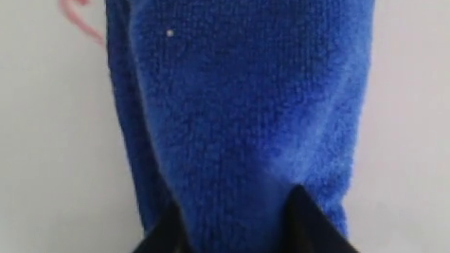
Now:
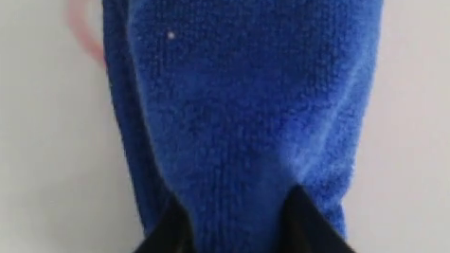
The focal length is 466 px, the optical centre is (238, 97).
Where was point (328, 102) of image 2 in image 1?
moved
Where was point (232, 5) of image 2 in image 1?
moved
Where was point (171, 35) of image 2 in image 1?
moved
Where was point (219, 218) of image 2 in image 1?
on the gripper
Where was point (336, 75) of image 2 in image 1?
moved
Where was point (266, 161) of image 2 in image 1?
moved
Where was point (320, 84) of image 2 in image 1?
moved
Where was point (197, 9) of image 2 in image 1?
moved
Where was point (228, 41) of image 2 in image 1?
moved
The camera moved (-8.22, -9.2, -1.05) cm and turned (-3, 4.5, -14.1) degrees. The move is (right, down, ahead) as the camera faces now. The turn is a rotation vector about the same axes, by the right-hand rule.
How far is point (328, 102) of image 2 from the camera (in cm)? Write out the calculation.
Same point in image 1: it moved, so can't triangulate
Estimated depth ≈ 10.2 cm
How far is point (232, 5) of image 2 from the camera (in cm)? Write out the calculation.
Same point in image 1: it moved, so can't triangulate
Estimated depth ≈ 9.7 cm
